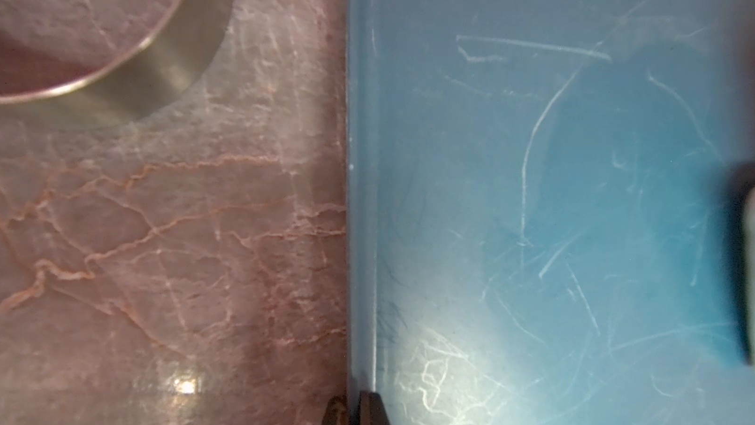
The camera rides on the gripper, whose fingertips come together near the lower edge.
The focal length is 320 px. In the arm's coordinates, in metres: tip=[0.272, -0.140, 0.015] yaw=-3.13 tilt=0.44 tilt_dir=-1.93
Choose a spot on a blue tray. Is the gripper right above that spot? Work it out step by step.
Blue tray: pixel (572, 93)
Going straight down, the gripper lands at: (354, 405)
Offset right in the image ≈ 0.066 m
Offset up in the image ≈ 0.088 m
Image right, in the arm's axes = (cos(yaw), sin(yaw)) = (cos(-3.13), sin(-3.13)) = (-1.000, -0.012)
Image up, in the arm's axes = (-sin(yaw), cos(yaw)) = (0.012, -1.000)
Move = offset right · image right + offset up · image up = 0.066 · (-1.000, -0.012) + 0.088 · (0.012, -1.000) = (-0.065, -0.089) m
Goal = tip + move = (0.272, -0.140) + (-0.065, -0.089) = (0.207, -0.229) m
Length of the move = √((-0.065)² + (-0.089)²) = 0.110 m
Lined up (within 0.02 m)? 0.110 ≥ 0.02, so no
